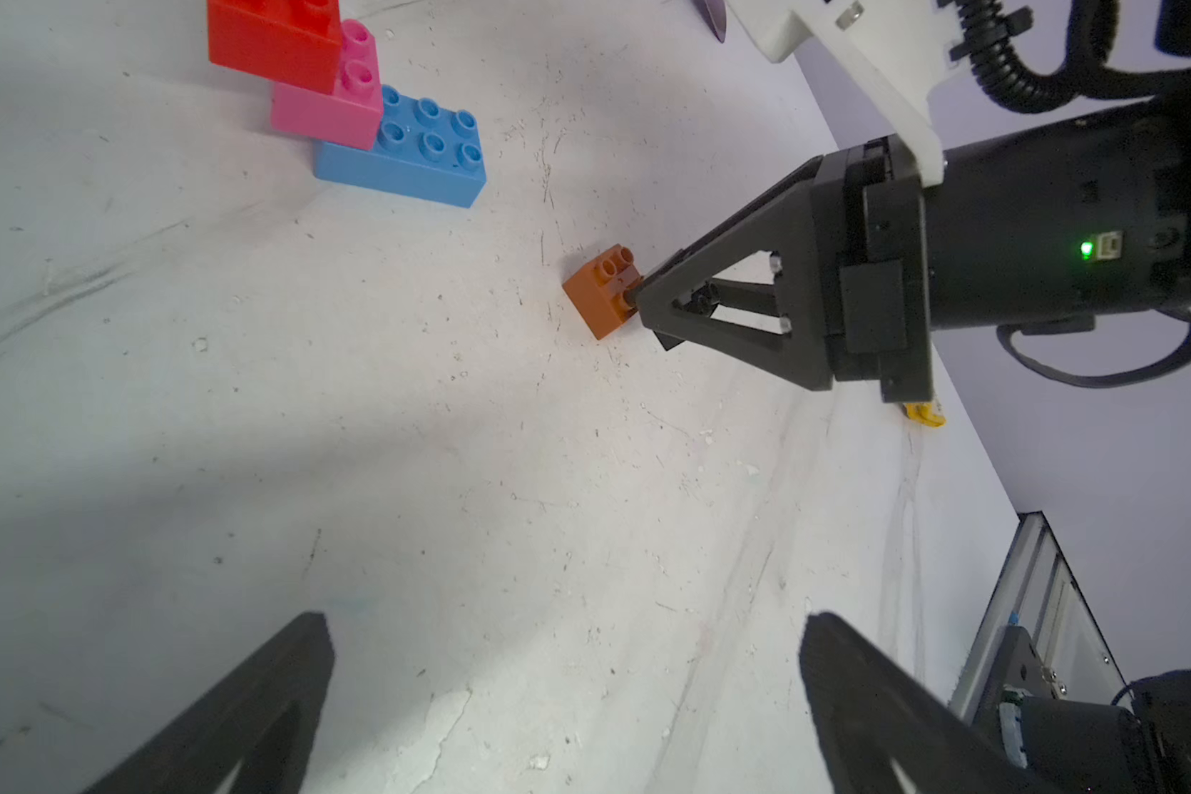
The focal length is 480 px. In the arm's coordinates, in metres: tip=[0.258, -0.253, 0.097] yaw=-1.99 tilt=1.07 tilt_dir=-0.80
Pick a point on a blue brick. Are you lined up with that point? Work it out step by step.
Blue brick: at (424, 158)
Going straight down, the gripper lands at: (434, 639)
Gap right in the picture ≈ -0.035 m
Gap up in the picture ≈ 0.157 m
Picture right, in the arm's axes = (cos(yaw), sin(yaw)) = (cos(-1.99), sin(-1.99)) = (-0.407, -0.913)
Picture up, in the arm's axes = (-sin(yaw), cos(yaw)) = (0.913, -0.407)
Move = gap right × picture right + gap up × picture up = -0.035 × (-0.407, -0.913) + 0.157 × (0.913, -0.407) = (0.158, -0.032) m
Target = tip + move = (0.258, -0.253) + (0.158, -0.032) = (0.416, -0.285) m
Length of the move = √(0.158² + (-0.032)²) = 0.161 m
Lined up (within 0.02 m)? 0.161 ≥ 0.02, so no
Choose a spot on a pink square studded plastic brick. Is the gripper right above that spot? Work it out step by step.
Pink square studded plastic brick: at (339, 117)
Going straight down, the gripper lands at: (434, 639)
Gap right in the picture ≈ -0.065 m
Gap up in the picture ≈ 0.144 m
Picture right, in the arm's axes = (cos(yaw), sin(yaw)) = (cos(-1.99), sin(-1.99)) = (-0.407, -0.913)
Picture up, in the arm's axes = (-sin(yaw), cos(yaw)) = (0.913, -0.407)
Move = gap right × picture right + gap up × picture up = -0.065 × (-0.407, -0.913) + 0.144 × (0.913, -0.407) = (0.158, 0.001) m
Target = tip + move = (0.258, -0.253) + (0.158, 0.001) = (0.416, -0.252) m
Length of the move = √(0.158² + 0.001²) = 0.158 m
Lined up (within 0.02 m)? 0.158 ≥ 0.02, so no
